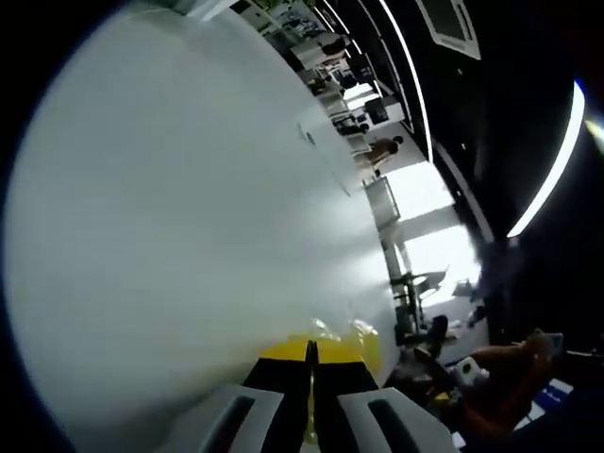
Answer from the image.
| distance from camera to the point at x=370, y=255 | 62.6 centimetres |
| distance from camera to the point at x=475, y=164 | 277.6 centimetres |
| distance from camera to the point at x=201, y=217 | 13.0 centimetres |
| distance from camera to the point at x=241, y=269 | 15.3 centimetres |
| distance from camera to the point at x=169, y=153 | 11.0 centimetres |
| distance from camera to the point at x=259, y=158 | 22.0 centimetres |
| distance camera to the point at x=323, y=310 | 25.3 centimetres |
